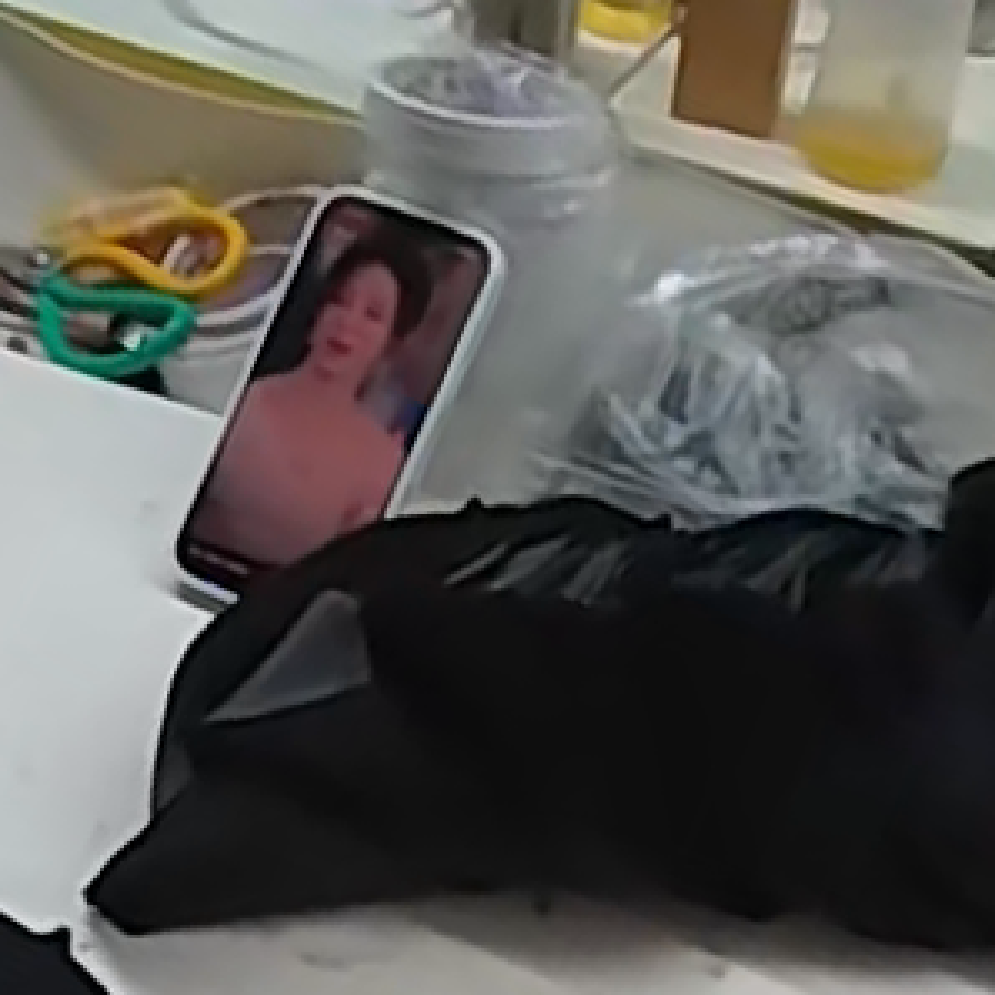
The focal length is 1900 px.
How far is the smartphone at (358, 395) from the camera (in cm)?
72.7
